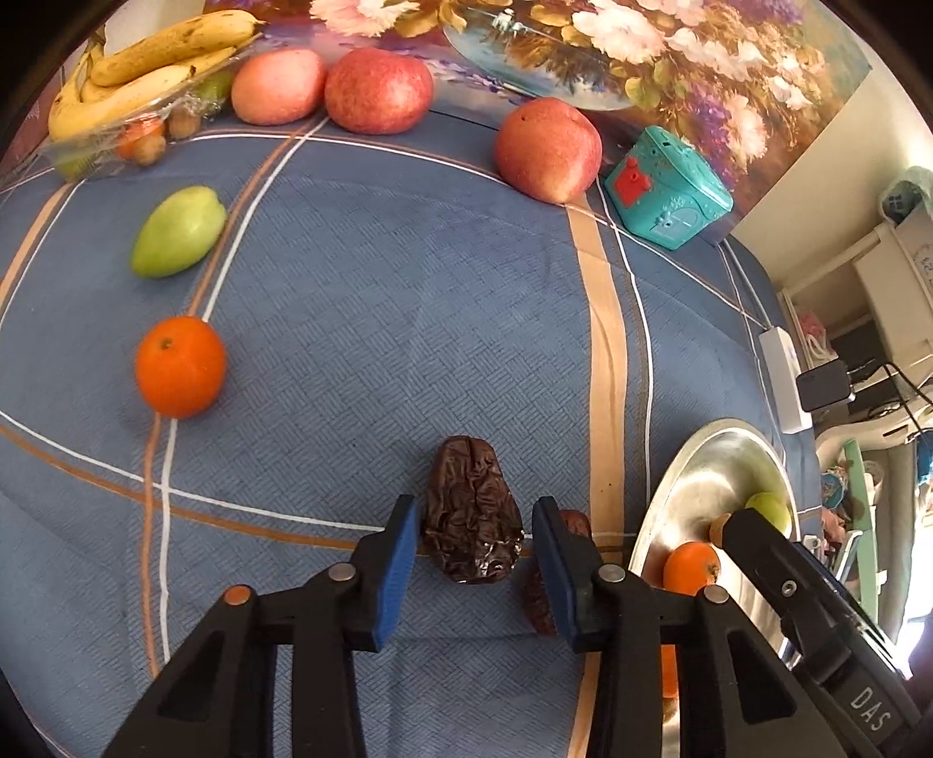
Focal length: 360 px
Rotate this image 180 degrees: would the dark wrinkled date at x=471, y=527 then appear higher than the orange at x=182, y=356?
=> yes
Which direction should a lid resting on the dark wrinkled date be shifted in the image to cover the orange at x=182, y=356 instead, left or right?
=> left
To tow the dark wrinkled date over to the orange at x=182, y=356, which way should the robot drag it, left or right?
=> left
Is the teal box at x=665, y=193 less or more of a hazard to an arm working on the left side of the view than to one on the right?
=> less
